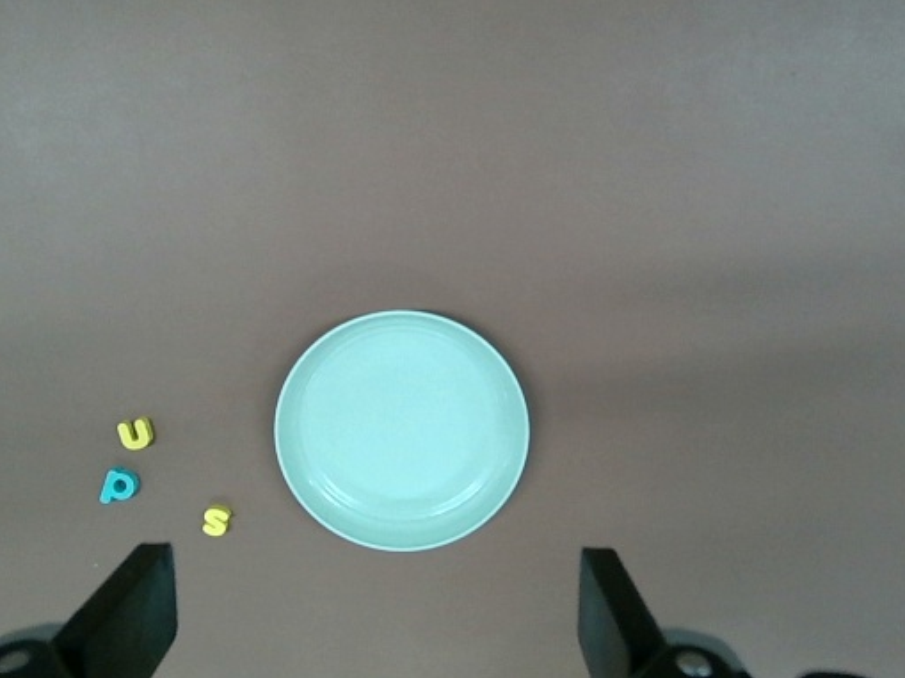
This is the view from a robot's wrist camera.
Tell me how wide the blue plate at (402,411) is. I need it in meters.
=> 0.197 meters wide.
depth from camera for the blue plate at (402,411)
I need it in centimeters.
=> About 55.3 centimeters from the camera.
